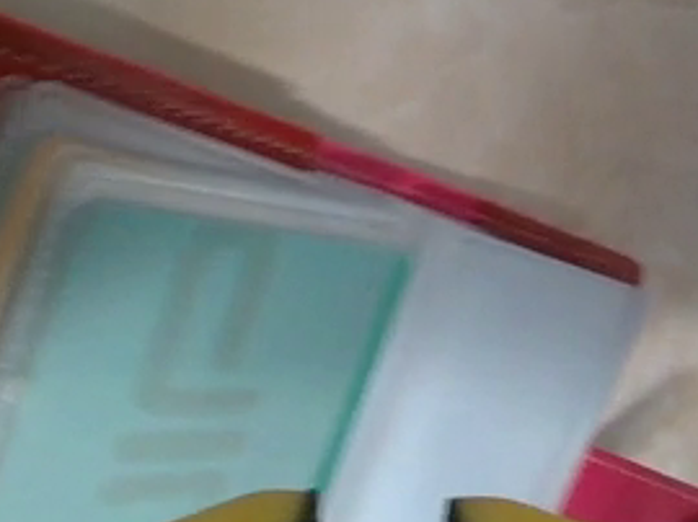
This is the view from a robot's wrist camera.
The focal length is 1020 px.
<question>Camera-to-spot at <582, 174> range in cm?</question>
<answer>18.7</answer>
<question>closer to camera: the teal card at pixel <202, 368> or the spot at <688, 164>?</question>
<answer>teal card at pixel <202, 368></answer>
<question>Camera-to-spot at <585, 47> range in cm?</question>
<answer>17.3</answer>
<question>Please tell me the depth of the spot at <182, 58> as seen from the camera. Answer in cm.</question>
<answer>12.0</answer>
<question>Which one is more distant from the lens: the spot at <6, 32> or the spot at <115, 489>?</question>
<answer>spot at <115, 489></answer>
<question>Quick one: depth of the spot at <688, 104> in cm?</question>
<answer>20.4</answer>
<question>Calculate the distance from the spot at <585, 47> to the teal card at pixel <202, 368>. Answer in cm.</question>
<answer>9.0</answer>
